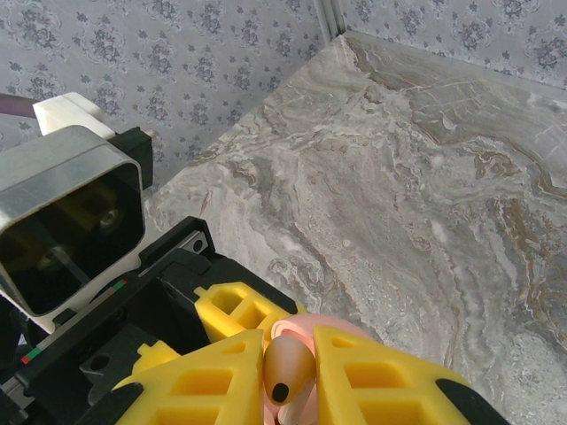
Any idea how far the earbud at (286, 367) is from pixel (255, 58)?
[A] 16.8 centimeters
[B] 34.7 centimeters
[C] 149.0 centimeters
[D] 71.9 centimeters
[D] 71.9 centimeters
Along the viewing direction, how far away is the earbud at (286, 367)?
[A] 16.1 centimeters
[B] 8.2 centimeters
[B] 8.2 centimeters
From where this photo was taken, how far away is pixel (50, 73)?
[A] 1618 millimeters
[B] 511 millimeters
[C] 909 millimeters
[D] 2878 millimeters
[B] 511 millimeters
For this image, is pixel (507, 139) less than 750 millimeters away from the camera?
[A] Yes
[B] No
[A] Yes
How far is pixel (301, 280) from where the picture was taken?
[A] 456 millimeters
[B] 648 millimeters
[A] 456 millimeters
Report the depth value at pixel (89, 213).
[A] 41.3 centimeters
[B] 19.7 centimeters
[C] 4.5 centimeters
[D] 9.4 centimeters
[D] 9.4 centimeters
